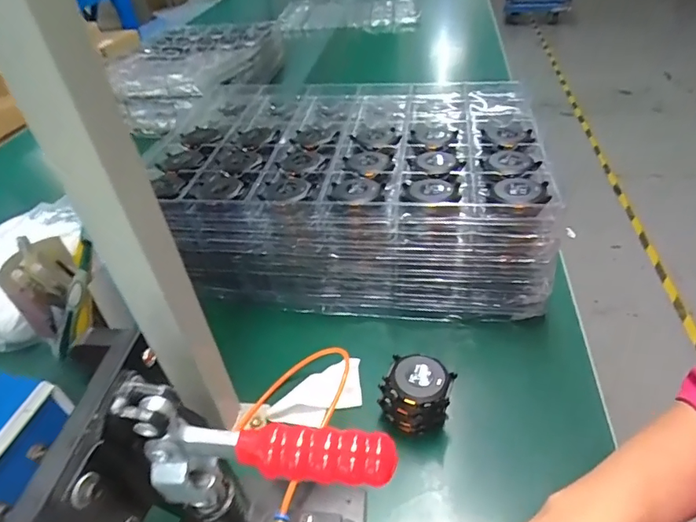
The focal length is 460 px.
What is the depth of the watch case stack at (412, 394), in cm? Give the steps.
Edges: (417, 353), (417, 434)
Actual span ≈ 6.8 cm
Span in the image = 434 - 353 = 81 px
Depth = focal length × actual span / span in the image = 460 × 6.8 / 81 = 38.6 cm
